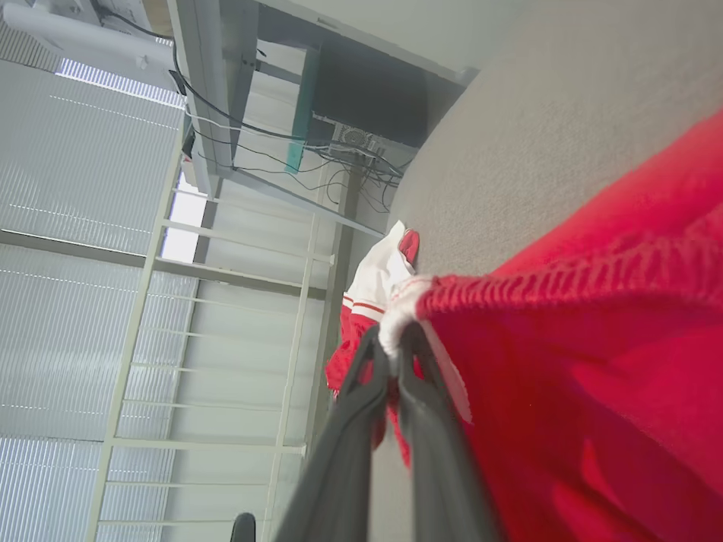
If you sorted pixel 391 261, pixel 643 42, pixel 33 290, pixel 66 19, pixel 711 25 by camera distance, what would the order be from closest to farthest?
1. pixel 711 25
2. pixel 643 42
3. pixel 391 261
4. pixel 66 19
5. pixel 33 290

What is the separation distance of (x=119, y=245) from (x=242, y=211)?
598mm

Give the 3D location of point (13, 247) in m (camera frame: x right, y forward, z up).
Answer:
(-1.610, 1.794, 0.109)

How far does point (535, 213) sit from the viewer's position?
213mm

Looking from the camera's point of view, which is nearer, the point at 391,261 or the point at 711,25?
the point at 711,25

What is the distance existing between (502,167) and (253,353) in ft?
6.218

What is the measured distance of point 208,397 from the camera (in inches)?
75.77

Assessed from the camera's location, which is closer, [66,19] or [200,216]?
[66,19]

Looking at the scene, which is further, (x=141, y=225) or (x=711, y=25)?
(x=141, y=225)

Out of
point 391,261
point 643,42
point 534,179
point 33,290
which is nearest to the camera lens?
point 643,42

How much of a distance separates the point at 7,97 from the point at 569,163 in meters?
2.586

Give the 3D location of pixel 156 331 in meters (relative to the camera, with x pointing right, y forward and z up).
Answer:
(-0.994, 1.895, -0.294)

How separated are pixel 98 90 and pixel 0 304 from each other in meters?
1.128

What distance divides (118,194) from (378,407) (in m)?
2.232

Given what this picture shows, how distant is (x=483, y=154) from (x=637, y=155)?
16.4 cm

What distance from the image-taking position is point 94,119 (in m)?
1.925

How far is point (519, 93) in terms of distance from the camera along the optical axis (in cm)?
27.9

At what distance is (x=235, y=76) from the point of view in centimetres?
95.6

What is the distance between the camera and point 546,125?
228 millimetres

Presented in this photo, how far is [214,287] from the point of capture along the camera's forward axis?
1.962 metres

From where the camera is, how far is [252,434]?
1.953 m

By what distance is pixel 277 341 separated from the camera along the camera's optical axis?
1999mm

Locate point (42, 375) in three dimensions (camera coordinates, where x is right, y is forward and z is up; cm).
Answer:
(-146.0, 177.6, -48.1)
